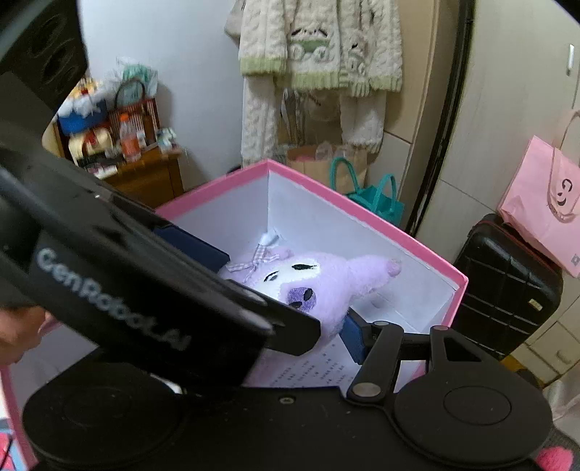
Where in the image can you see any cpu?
no cpu in view
What is the distance between the camera and the spot at pixel (297, 385) in centimeters? No need to be exact. Just the number.
21
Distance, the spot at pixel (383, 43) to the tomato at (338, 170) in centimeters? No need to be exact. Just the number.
no tomato in view
